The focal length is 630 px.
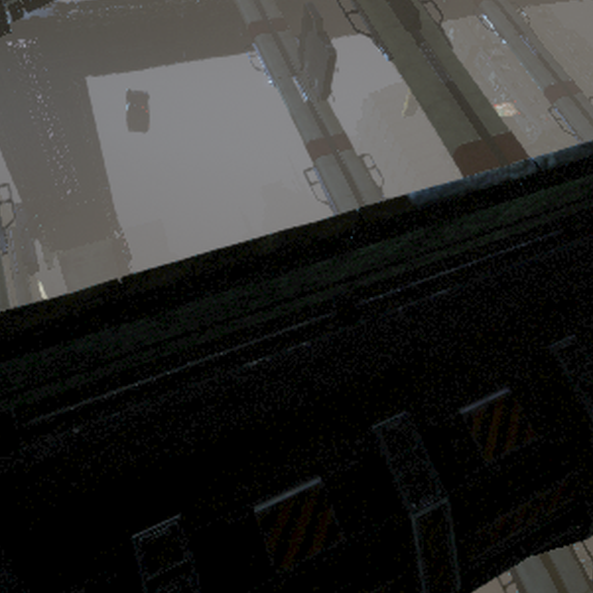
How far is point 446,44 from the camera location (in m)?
20.1

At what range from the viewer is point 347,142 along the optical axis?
30974 millimetres

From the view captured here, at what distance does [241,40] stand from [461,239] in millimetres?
39889

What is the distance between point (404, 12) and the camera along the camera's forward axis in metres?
19.7

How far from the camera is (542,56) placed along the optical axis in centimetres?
3550

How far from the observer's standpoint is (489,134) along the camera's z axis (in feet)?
59.8

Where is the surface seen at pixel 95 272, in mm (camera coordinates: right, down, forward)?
(-16891, -2763, 58246)

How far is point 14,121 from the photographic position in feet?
133

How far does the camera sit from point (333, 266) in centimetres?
401

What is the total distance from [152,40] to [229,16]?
4915 millimetres

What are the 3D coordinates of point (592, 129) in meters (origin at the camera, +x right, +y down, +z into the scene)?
(17.04, -9.59, 33.21)

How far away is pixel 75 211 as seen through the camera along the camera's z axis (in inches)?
2009

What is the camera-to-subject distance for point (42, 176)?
4602 centimetres

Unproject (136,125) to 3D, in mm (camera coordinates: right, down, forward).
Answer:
(-12936, -14539, 52655)
